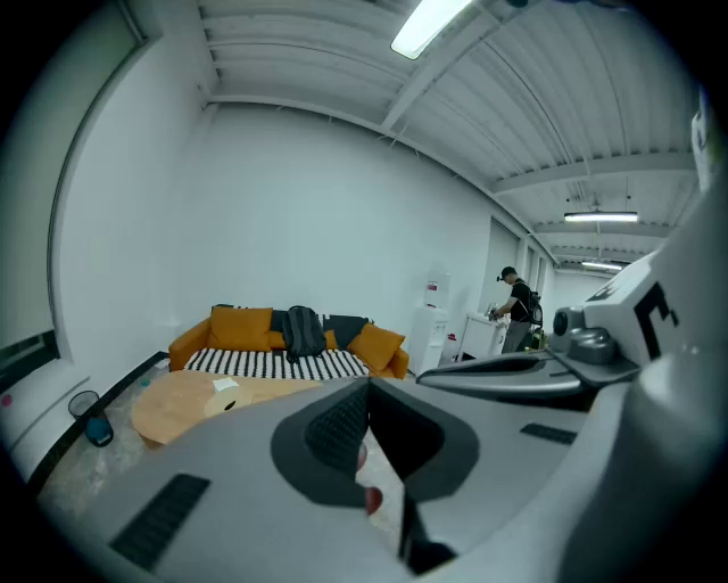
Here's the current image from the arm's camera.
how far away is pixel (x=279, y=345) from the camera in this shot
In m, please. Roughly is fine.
Roughly 1.3 meters
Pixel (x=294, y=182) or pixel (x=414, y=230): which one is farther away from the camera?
Pixel (x=414, y=230)
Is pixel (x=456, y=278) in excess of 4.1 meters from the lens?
No
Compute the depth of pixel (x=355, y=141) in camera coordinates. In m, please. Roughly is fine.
Roughly 1.5 meters
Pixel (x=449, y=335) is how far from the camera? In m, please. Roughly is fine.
Roughly 2.1 meters
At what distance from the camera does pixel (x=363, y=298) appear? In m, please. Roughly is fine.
Roughly 1.8 meters
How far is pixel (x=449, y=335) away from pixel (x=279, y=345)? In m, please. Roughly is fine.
Roughly 2.0 meters
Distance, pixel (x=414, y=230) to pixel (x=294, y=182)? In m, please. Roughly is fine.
Roughly 1.4 meters
